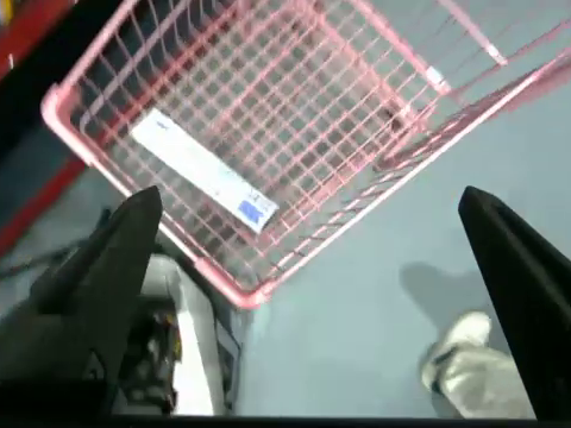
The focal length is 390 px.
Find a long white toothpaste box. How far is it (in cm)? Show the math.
Position in the image: (158, 134)
Edges: (142, 120), (267, 221)
Size in the image = √((267 − 142)² + (221 − 120)²) = 161 px
Real size ≈ 19.8 cm
Depth = focal length × real size / size in the image = 390 × 19.8 / 161 = 48.0 cm
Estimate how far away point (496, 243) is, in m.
0.109
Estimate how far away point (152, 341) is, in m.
0.965
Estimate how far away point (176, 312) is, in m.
0.921
